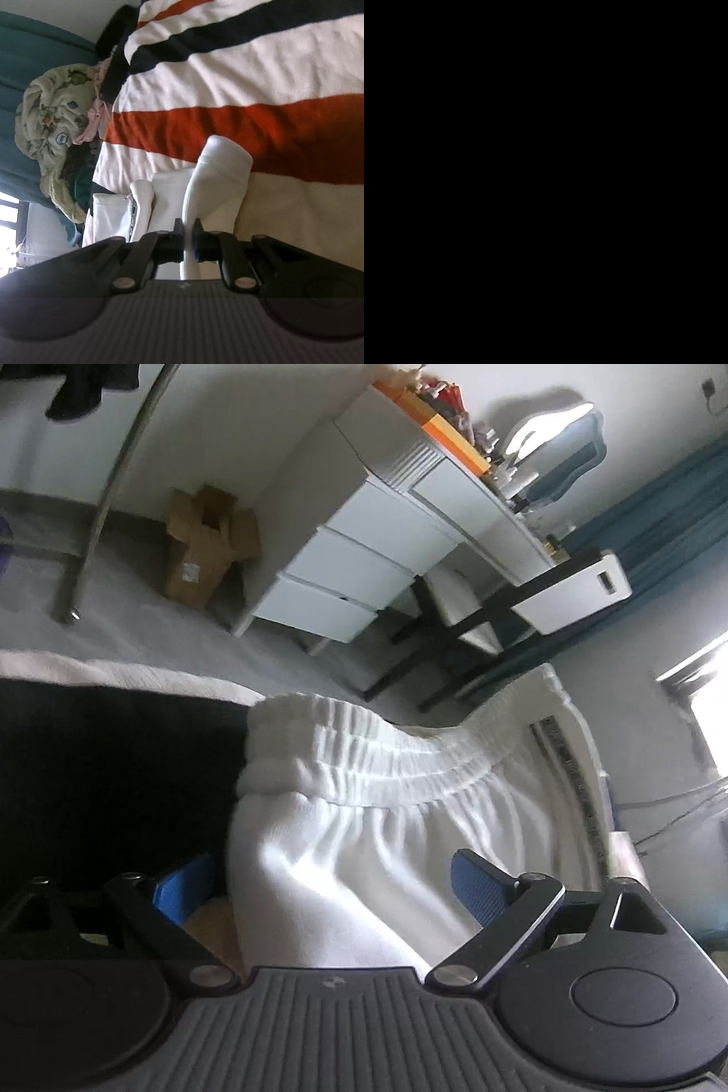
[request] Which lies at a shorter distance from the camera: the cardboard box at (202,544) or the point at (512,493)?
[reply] the cardboard box at (202,544)
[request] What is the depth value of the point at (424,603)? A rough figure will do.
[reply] 1.3 metres
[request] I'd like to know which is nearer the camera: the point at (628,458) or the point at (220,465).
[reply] the point at (220,465)
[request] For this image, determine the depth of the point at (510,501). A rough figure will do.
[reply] 1.4 metres
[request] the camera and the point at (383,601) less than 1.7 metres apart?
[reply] yes
